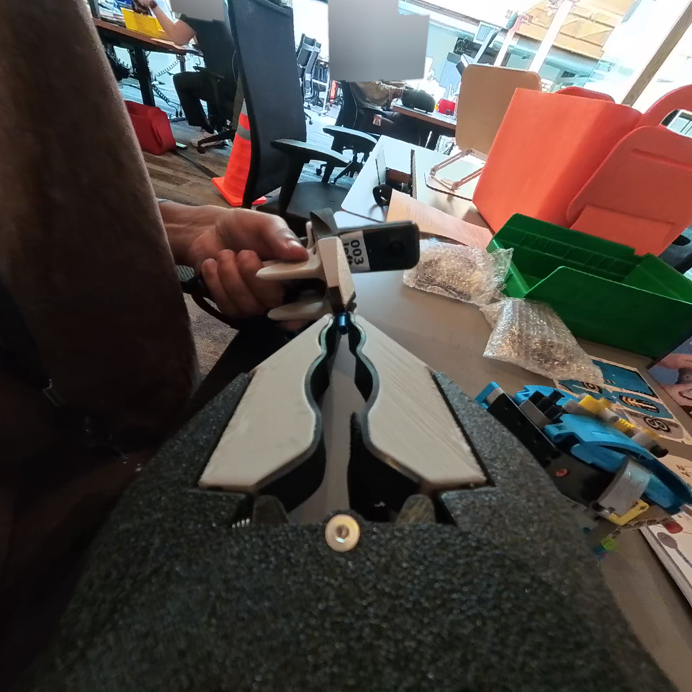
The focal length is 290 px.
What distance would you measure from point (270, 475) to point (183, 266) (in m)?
0.256

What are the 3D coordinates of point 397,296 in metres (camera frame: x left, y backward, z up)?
(-0.078, -0.436, 0.075)

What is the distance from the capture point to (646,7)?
141.48 inches

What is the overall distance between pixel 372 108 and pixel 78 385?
10.582ft

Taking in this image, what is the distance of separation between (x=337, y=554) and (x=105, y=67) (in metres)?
0.243

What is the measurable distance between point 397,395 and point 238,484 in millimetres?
47

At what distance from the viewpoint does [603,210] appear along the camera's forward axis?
1.724ft

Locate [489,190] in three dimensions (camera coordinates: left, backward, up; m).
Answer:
(-0.384, -0.778, 0.417)

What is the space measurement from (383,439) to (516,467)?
0.030 meters

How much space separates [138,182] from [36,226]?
5.4 centimetres

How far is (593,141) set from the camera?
1.576ft

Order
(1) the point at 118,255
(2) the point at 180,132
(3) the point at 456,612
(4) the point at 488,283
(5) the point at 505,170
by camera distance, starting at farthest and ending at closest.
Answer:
(2) the point at 180,132
(5) the point at 505,170
(4) the point at 488,283
(1) the point at 118,255
(3) the point at 456,612

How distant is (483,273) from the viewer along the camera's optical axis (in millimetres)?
461

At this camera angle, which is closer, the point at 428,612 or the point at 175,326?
the point at 428,612

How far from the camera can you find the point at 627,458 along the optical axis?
6.95 inches

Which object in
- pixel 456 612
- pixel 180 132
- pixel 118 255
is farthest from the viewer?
pixel 180 132

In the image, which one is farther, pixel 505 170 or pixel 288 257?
pixel 505 170

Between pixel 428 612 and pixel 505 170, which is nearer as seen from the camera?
pixel 428 612

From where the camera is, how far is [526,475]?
0.065 m

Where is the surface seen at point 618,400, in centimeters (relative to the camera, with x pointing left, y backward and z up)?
(-35.3, -37.7, -6.9)

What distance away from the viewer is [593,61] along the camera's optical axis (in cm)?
400.0

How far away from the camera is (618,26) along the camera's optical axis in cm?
379.2

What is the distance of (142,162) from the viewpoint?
17.2cm
